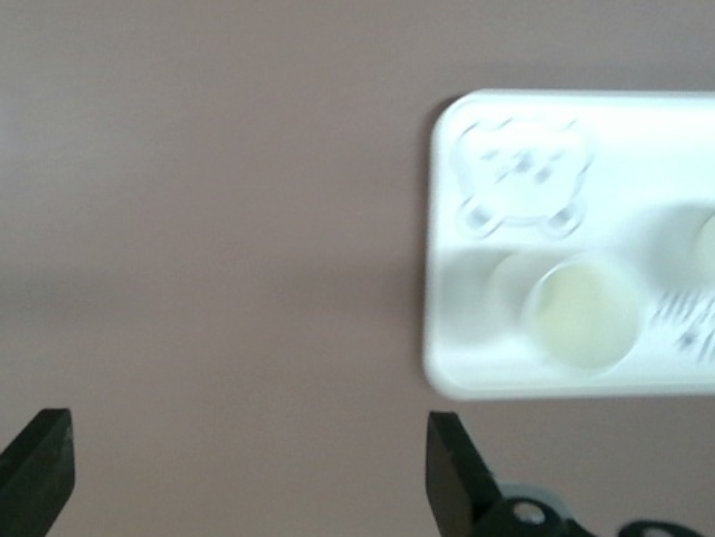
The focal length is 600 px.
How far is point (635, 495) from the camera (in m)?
0.47
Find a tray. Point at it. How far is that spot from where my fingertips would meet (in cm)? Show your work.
Where the fingertips would meet: pixel (249, 443), depth ≈ 16.4 cm
Tray: pixel (655, 132), depth ≈ 43.9 cm
Forward = object depth − fingertip depth = 43.9 − 16.4 = 27.5 cm
Right of the fingertips ≈ 28.1 cm
Down from the fingertips ≈ -12.4 cm
Total distance = √(forward² + right² + down²) = √(27.5² + 28.1² + (-12.4)²) = 41.2 cm
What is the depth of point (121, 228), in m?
0.43
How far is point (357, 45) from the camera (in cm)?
42.2
